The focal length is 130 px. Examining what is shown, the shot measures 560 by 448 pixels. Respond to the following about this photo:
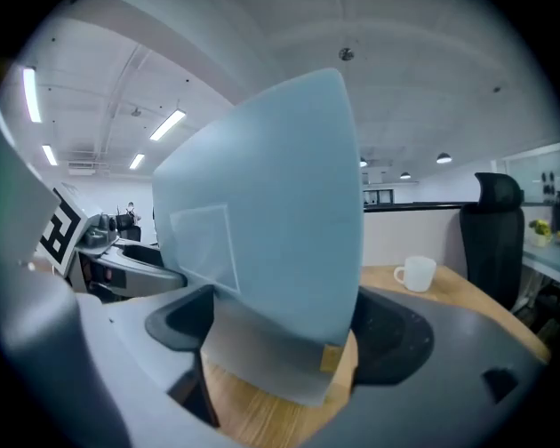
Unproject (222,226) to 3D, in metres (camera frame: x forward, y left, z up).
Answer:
(0.068, 0.030, -0.001)

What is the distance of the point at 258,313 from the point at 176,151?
131 millimetres

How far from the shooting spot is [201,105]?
212.0 centimetres

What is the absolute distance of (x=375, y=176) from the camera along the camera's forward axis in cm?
492.9

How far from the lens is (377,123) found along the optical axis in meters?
2.614

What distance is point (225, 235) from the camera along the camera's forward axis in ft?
0.223

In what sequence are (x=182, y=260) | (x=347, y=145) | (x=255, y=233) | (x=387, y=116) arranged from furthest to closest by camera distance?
(x=387, y=116)
(x=182, y=260)
(x=255, y=233)
(x=347, y=145)

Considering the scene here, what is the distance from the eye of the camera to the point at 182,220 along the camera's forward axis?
0.090 metres

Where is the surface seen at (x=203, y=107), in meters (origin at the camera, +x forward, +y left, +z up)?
(2.184, 1.743, 2.631)

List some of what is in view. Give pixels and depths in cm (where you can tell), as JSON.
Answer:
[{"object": "cup", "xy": [415, 272]}, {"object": "blue folder", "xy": [271, 209], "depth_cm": 5.2}]

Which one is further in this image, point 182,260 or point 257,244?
point 182,260

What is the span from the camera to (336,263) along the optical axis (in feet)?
0.147

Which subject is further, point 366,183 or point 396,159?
point 366,183

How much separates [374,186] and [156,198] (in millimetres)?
6838

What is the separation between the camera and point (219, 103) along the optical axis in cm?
222.2

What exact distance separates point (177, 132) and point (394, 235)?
468.7 cm

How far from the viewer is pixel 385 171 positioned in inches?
185.24

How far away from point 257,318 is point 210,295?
3.5 centimetres
